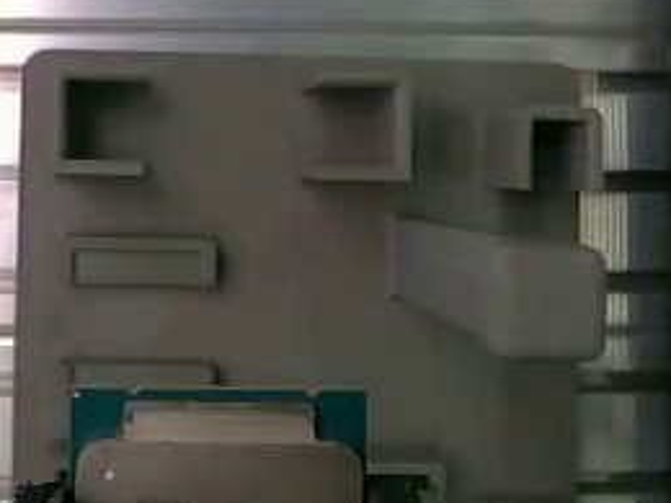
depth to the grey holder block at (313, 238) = 15.8 in
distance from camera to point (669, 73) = 16.9 in
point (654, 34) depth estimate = 16.9 in
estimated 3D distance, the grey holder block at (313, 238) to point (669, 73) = 6.2 in
